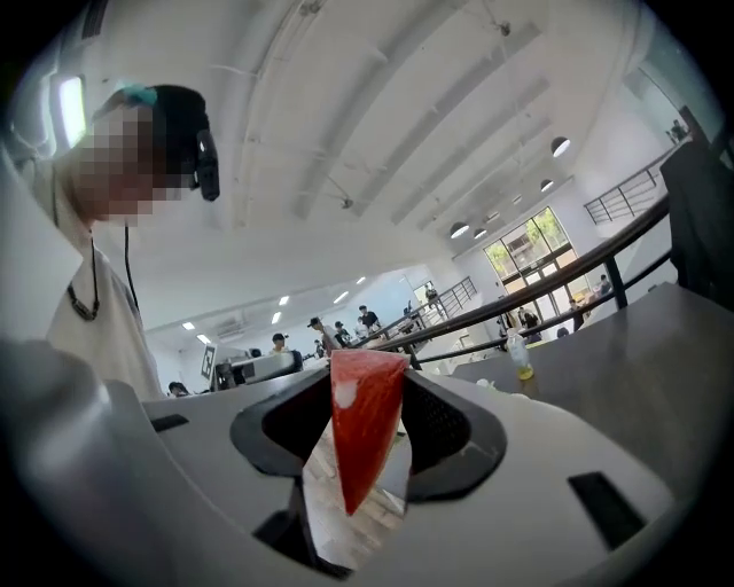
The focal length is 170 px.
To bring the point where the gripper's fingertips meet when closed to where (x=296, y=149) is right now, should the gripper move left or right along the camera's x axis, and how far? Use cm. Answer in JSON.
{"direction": "left", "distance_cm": 98.1}

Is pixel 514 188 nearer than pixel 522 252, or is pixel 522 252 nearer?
pixel 514 188

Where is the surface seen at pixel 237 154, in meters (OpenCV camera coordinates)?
(-1.418, -1.477, 1.346)

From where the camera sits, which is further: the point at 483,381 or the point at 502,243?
the point at 502,243

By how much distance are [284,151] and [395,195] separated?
9.401 feet

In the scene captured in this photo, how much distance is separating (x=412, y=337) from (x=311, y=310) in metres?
5.495

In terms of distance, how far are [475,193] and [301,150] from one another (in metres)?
5.389

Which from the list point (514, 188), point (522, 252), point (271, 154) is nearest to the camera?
point (271, 154)

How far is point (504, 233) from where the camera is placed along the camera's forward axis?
18.541 feet

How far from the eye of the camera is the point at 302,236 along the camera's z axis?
3015 millimetres

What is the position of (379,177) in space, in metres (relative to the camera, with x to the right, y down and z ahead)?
(0.244, -2.386, 3.330)

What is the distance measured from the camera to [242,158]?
1414mm

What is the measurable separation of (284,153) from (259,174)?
1.546 feet

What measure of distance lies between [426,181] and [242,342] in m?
8.170

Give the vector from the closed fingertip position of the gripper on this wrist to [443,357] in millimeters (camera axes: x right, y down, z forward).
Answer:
(554, 441, 1045)

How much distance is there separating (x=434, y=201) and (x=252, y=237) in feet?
15.458

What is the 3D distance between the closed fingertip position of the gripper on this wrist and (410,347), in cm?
138.0

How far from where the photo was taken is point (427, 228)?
611.9cm

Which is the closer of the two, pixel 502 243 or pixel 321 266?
pixel 321 266

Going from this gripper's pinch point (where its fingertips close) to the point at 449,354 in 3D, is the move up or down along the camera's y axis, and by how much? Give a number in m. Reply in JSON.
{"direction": "down", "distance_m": 0.415}

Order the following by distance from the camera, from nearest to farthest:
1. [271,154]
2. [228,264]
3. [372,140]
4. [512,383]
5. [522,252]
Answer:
1. [512,383]
2. [271,154]
3. [228,264]
4. [372,140]
5. [522,252]

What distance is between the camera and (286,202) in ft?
8.834

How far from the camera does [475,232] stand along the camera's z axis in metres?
5.534

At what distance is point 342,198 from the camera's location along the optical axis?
7.699 ft

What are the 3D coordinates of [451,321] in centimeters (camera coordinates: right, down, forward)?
(54.3, 21.3, 105.4)

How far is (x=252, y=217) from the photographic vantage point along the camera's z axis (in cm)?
248.0

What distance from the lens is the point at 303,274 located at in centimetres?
279.1
